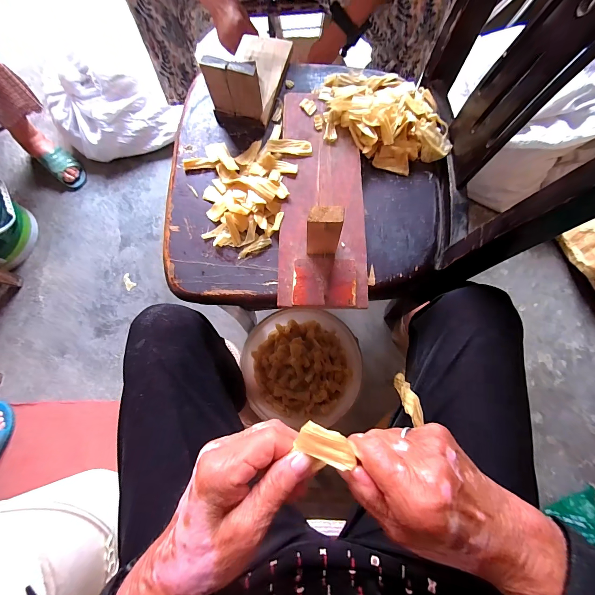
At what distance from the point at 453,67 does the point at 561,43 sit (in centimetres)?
20.6

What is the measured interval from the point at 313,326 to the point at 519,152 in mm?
636

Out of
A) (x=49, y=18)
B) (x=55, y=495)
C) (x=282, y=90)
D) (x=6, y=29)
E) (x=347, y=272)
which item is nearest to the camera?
(x=347, y=272)

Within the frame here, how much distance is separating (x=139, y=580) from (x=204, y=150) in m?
0.505

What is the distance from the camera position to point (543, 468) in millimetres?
721

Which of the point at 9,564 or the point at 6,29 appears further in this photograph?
the point at 6,29

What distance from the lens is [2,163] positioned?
99.9 cm

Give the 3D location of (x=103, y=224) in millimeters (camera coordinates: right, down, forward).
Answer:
(-581, -219, 922)

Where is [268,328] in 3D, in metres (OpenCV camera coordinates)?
(-0.067, 0.073, 0.712)

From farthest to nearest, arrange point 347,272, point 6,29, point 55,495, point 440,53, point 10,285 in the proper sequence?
point 6,29, point 10,285, point 55,495, point 440,53, point 347,272

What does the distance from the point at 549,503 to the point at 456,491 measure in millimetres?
769

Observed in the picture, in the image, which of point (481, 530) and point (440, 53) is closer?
point (481, 530)

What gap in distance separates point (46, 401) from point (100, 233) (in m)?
0.479

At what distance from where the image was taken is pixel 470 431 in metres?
0.325

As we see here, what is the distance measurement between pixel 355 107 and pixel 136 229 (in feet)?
2.462

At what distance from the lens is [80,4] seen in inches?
58.99

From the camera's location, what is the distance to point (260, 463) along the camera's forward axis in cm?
19.9

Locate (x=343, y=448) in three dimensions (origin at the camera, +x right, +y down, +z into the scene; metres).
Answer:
(0.030, 0.099, 0.203)

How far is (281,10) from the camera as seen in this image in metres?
0.756

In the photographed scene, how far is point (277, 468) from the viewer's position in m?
0.205

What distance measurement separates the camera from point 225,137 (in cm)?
49.2

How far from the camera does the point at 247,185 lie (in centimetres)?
43.2

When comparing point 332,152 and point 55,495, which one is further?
point 55,495
